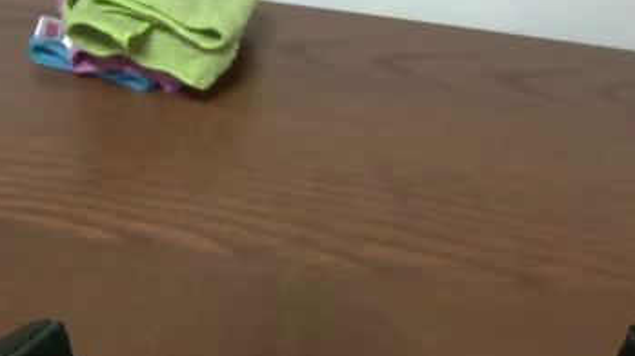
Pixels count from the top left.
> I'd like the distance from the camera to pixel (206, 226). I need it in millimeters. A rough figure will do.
343
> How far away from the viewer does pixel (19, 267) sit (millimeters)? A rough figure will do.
305
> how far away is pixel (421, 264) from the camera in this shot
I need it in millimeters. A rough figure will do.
337
